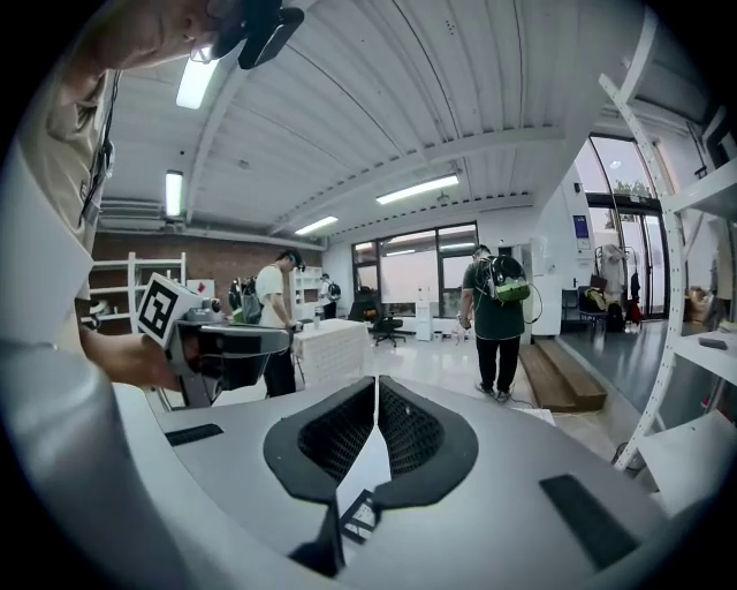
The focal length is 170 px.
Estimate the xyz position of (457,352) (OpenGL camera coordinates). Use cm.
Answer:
(146.6, -106.5, -288.1)

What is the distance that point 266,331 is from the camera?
17.3 centimetres

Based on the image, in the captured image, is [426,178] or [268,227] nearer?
[426,178]

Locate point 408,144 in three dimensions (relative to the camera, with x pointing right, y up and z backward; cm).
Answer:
(39.4, 184.0, -175.2)

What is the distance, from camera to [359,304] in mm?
3209

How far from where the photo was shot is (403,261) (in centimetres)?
456.6

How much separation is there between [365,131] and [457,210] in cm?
269.4

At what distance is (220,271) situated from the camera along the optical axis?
326.9cm

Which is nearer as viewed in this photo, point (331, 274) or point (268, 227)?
point (268, 227)

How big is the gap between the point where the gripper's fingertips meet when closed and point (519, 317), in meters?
1.541

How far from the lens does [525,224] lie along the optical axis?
8.898ft

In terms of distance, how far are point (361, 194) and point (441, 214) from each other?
6.207 feet

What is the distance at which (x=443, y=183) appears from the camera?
6.598 feet

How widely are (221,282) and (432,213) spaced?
522.2cm

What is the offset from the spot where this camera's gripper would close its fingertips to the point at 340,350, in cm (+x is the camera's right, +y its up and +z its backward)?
(-37.9, -56.7, -168.1)

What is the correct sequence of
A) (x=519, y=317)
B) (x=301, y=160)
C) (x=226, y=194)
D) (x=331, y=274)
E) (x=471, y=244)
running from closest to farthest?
1. (x=519, y=317)
2. (x=301, y=160)
3. (x=226, y=194)
4. (x=471, y=244)
5. (x=331, y=274)

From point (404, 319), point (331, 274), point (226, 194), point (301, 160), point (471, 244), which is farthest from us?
point (331, 274)

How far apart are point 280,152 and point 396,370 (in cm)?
339.1

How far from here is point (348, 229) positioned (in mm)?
5112

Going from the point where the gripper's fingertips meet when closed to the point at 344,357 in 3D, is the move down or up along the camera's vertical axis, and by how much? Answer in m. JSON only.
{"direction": "down", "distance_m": 0.663}

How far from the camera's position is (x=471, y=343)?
10.331 ft

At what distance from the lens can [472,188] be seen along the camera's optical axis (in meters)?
2.701

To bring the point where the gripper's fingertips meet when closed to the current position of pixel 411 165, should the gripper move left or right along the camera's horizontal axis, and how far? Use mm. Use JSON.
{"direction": "right", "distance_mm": 460}

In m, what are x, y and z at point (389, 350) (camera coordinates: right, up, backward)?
(0.258, -1.113, -3.235)

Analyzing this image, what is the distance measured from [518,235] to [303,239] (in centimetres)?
546.9

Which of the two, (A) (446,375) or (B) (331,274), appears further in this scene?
(B) (331,274)

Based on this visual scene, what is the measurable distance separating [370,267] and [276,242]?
2726mm
